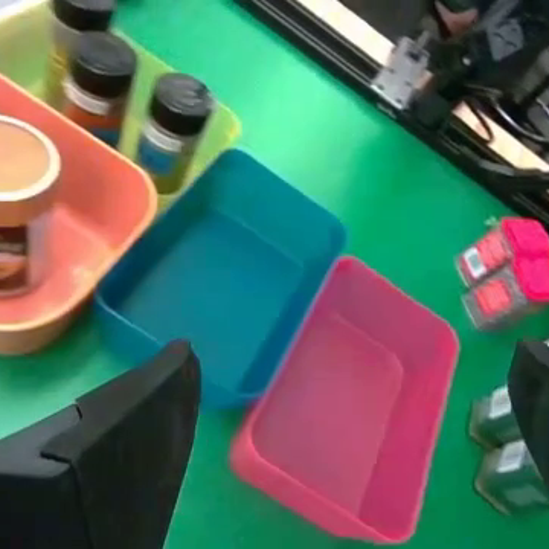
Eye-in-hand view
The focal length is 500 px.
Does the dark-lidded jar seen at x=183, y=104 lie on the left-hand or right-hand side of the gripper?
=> Left
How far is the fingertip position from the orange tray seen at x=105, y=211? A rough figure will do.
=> 31 centimeters
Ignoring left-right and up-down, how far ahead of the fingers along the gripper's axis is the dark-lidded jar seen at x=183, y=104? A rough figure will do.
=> 28 centimeters
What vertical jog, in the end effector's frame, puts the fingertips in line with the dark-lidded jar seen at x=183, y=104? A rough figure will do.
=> 5 centimeters up
